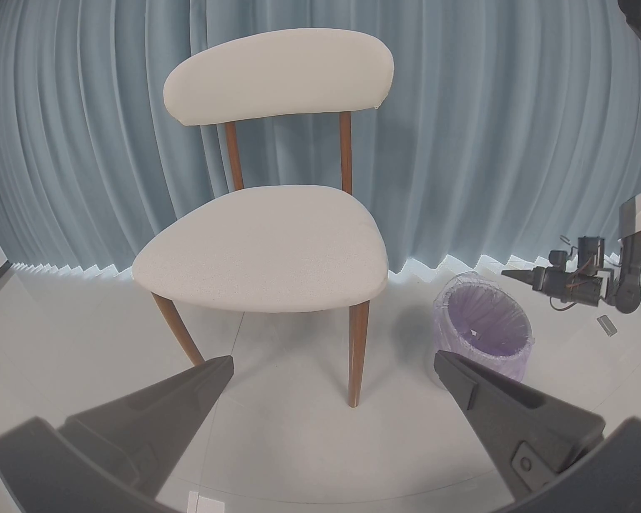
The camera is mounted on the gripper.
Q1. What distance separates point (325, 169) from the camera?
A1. ~68.6 cm

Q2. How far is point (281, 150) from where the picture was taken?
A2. ~56.3 cm

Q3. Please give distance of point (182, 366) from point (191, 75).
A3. ~77.7 cm

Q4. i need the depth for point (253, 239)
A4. ~32.1 cm

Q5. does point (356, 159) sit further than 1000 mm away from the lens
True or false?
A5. false

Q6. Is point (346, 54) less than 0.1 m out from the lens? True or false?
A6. false

